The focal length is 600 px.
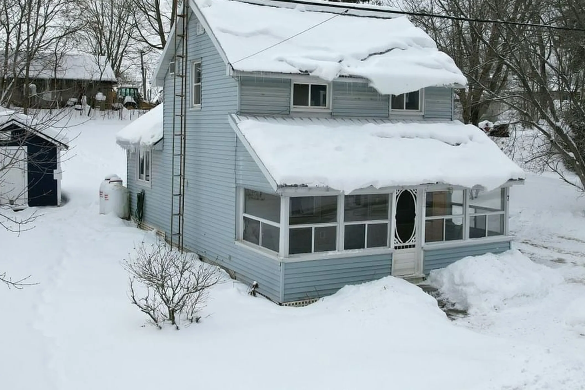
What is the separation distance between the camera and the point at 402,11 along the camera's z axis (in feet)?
55.7

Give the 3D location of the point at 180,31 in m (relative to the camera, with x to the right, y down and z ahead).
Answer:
(-3.34, -4.90, 17.56)

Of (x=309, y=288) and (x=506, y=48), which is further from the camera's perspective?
(x=506, y=48)

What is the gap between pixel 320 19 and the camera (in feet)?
54.1

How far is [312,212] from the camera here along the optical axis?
13.5 metres

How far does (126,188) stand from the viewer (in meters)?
22.4

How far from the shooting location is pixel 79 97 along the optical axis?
47735 mm

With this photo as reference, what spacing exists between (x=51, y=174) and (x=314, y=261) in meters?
14.0

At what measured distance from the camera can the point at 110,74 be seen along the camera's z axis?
47838 millimetres

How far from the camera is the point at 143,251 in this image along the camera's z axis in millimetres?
13279

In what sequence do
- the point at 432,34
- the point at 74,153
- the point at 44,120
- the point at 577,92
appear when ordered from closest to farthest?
the point at 44,120 < the point at 577,92 < the point at 432,34 < the point at 74,153

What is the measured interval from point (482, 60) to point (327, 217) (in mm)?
16959

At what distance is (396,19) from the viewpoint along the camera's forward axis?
700 inches

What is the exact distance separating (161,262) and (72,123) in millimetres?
33695

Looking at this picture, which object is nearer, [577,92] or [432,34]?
[577,92]

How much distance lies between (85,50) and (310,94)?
38.1 meters

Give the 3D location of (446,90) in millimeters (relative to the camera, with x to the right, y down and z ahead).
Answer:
(4379, -2993, 16811)

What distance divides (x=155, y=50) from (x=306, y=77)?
3122 centimetres

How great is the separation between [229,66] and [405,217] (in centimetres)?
545

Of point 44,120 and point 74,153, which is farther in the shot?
point 74,153

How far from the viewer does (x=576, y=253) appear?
18.0 m

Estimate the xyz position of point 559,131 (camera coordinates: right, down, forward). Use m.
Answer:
(9.94, -2.40, 22.17)

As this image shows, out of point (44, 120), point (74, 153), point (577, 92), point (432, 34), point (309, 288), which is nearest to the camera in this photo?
point (44, 120)
